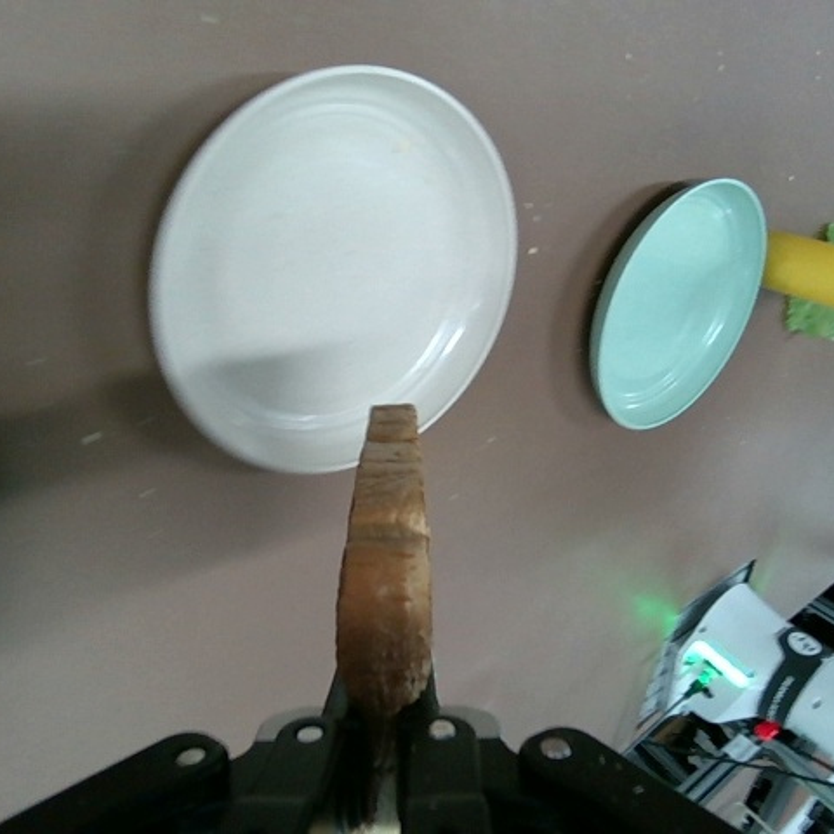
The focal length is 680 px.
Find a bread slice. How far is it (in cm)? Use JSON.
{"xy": [383, 612], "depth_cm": 12.8}
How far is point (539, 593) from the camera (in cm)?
62.2
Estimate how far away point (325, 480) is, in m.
0.40
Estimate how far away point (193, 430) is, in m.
0.34
